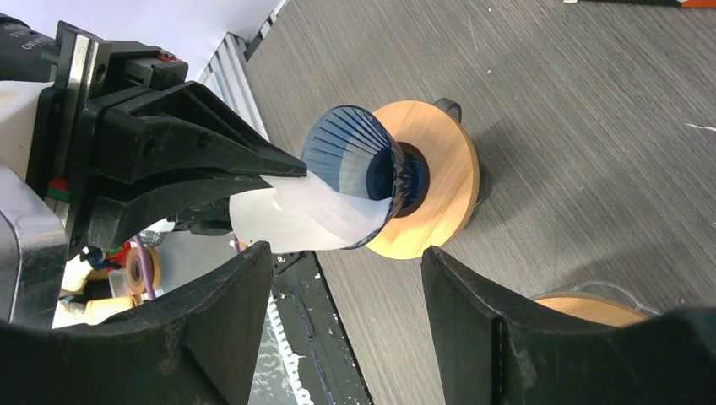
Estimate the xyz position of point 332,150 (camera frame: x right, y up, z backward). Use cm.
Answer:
(-1.6, 4.2, -27.0)

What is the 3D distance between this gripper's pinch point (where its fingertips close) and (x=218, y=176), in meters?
0.073

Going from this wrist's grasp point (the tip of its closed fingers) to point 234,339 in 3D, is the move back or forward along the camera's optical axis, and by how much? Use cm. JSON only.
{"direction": "back", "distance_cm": 4.8}

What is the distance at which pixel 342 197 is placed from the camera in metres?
0.221

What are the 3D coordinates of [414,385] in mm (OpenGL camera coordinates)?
(63, -185, -376)

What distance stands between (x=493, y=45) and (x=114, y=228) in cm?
32.5

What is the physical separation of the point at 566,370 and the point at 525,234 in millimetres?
278

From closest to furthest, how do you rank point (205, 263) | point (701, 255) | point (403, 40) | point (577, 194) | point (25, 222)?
1. point (25, 222)
2. point (701, 255)
3. point (577, 194)
4. point (403, 40)
5. point (205, 263)

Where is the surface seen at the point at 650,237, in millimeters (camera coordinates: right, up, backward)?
(207, -21, -252)

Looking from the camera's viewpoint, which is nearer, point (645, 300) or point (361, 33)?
point (645, 300)

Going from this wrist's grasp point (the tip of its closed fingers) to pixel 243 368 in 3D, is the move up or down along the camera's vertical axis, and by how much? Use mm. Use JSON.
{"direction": "down", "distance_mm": 31}

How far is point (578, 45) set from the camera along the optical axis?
28.1cm

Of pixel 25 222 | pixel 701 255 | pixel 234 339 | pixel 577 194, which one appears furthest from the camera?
pixel 577 194

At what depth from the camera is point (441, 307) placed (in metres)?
0.116

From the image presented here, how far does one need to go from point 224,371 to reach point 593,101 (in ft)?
1.008

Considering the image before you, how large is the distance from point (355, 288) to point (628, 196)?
27.9cm

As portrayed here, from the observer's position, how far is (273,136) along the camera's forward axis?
0.535 m

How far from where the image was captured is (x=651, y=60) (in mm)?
253

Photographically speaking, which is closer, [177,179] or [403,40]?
[177,179]

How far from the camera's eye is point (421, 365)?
0.370 m

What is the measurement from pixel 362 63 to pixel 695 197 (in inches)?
12.85

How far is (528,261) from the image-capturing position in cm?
30.4

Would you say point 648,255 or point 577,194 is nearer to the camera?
point 648,255

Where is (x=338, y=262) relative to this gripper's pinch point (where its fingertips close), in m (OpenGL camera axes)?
(-0.016, -0.050, -0.299)

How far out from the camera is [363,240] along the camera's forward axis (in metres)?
0.199

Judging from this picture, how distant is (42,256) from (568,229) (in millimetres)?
314

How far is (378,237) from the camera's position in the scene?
0.946 feet
